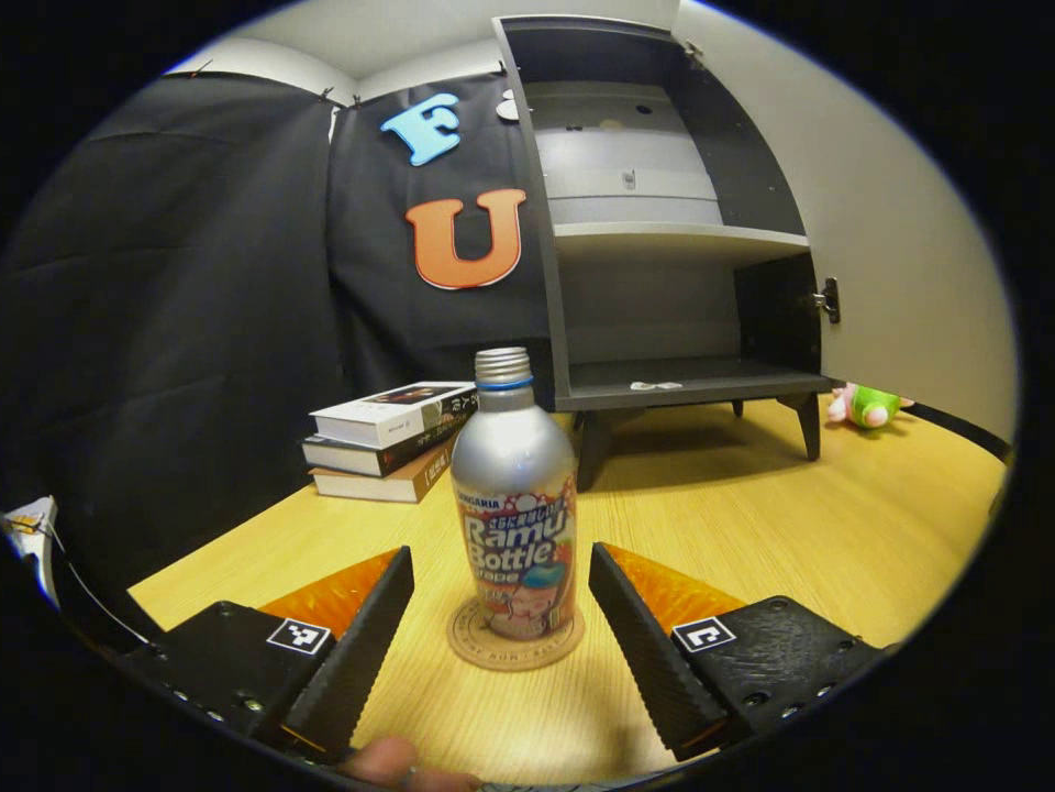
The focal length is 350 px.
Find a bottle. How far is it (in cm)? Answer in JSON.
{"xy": [514, 454], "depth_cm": 15.3}
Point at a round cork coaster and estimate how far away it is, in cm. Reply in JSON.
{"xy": [495, 652], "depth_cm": 17.5}
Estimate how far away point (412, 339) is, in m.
0.82
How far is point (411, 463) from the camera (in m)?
0.44
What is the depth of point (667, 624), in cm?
7.8
